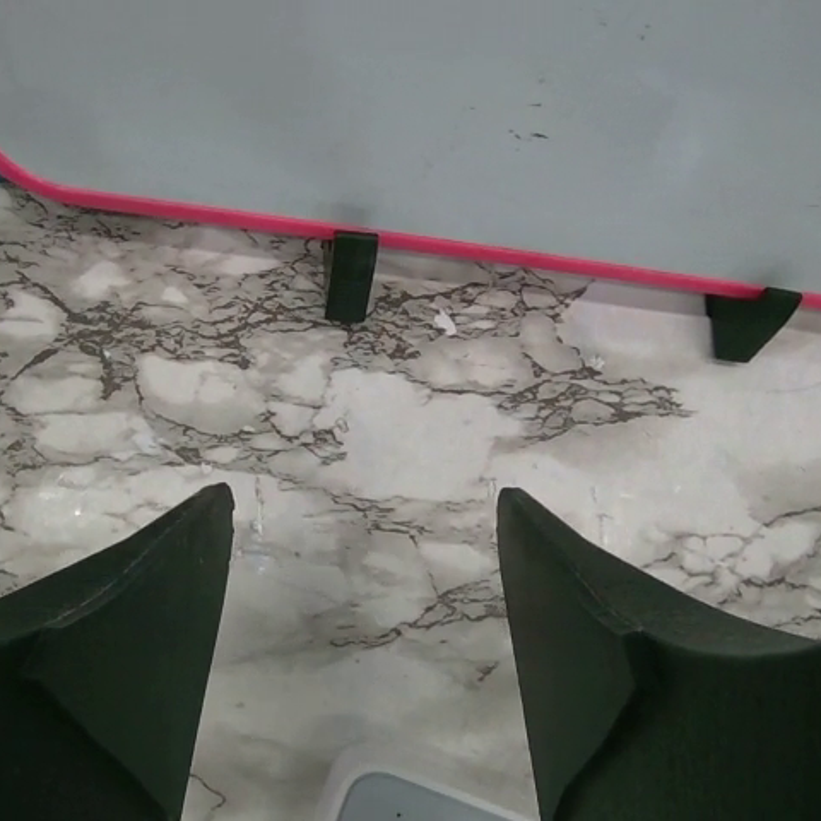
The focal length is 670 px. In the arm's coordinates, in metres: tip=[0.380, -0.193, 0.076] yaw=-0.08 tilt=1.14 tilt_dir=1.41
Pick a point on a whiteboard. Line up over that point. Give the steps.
Whiteboard: at (724, 141)
Spot straight below the gripper: (338, 530)
Offset right in the picture ≈ 0.094 m
Offset up in the picture ≈ 0.097 m
Picture right, in the arm's axes = (cos(yaw), sin(yaw)) = (cos(-0.08), sin(-0.08)) = (0.997, -0.080)
Picture up, in the arm's axes = (-sin(yaw), cos(yaw)) = (0.080, 0.997)
Move = offset right * picture right + offset up * picture up = 0.094 * (0.997, -0.080) + 0.097 * (0.080, 0.997) = (0.101, 0.089) m
Goal = tip + move = (0.380, -0.193) + (0.101, 0.089) = (0.481, -0.104) m
Length of the move = sqrt(0.101^2 + 0.089^2) = 0.135 m
Lined up before moving (within 0.02 m)? 0.135 >= 0.02, so no
